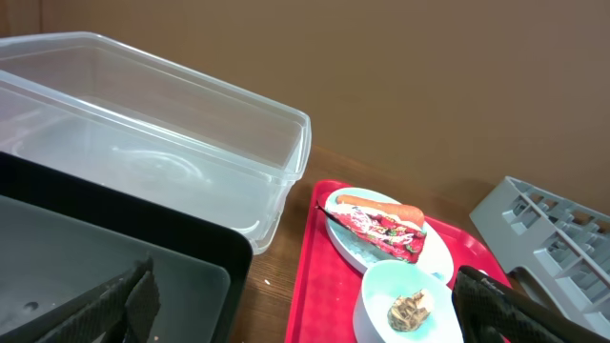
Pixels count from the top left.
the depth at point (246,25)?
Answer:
53.7 centimeters
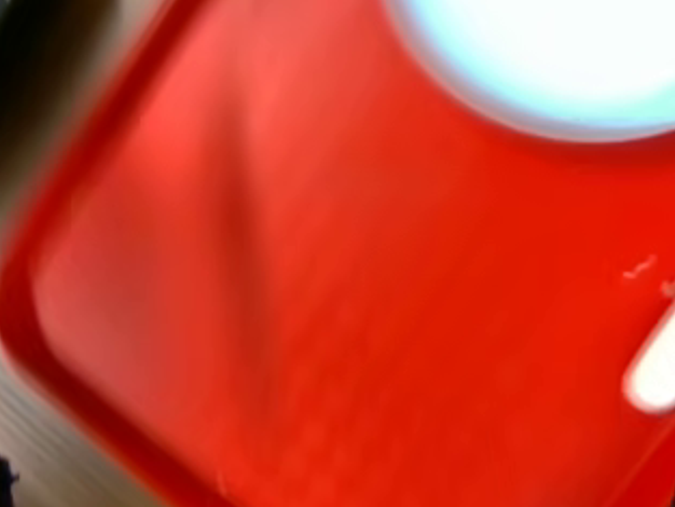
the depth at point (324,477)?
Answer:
31.1 centimeters
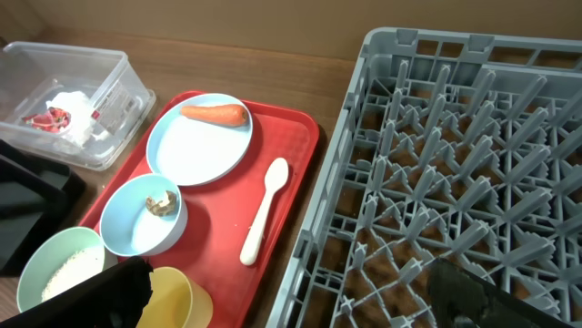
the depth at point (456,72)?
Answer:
44.4 centimeters
